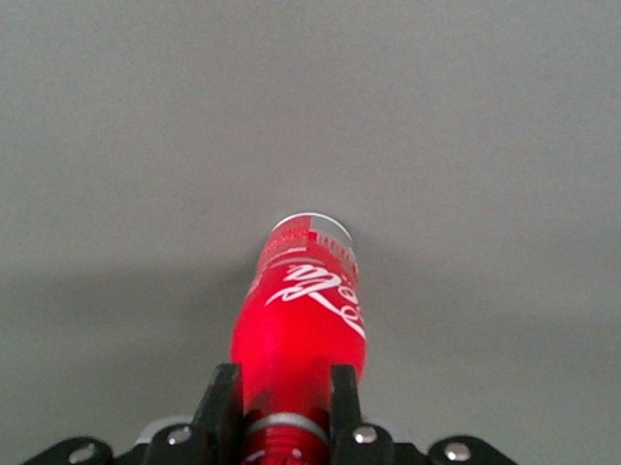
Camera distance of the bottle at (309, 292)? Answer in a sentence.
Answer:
The distance from the camera to the bottle at (309, 292) is 0.190 metres.
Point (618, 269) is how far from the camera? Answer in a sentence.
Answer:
The z-distance from the camera to point (618, 269) is 0.311 metres.
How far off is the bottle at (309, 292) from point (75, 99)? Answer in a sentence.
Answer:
The direct distance between point (75, 99) and the bottle at (309, 292) works out to 0.175 metres.
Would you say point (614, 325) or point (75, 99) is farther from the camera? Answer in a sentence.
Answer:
Between point (75, 99) and point (614, 325), the one that lies farther from the camera is point (614, 325).
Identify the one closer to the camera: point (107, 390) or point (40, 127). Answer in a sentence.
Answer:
Weighing point (107, 390) against point (40, 127) for camera distance, the nearer is point (40, 127).
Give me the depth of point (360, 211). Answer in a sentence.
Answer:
Point (360, 211) appears at a camera distance of 0.297 metres.
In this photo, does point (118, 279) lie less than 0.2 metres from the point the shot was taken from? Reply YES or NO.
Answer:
NO
